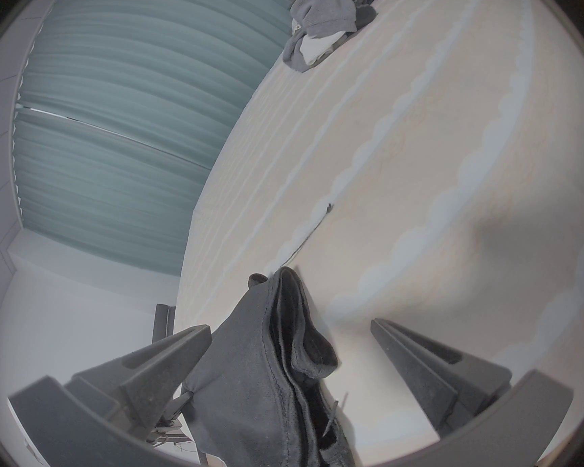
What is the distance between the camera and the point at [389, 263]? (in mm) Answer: 91
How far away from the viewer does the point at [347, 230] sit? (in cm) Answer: 12.1
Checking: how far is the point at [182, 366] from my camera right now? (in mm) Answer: 59
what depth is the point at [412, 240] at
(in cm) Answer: 8.4
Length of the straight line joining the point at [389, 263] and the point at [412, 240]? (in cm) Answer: 1.8
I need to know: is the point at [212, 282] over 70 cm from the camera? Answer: No
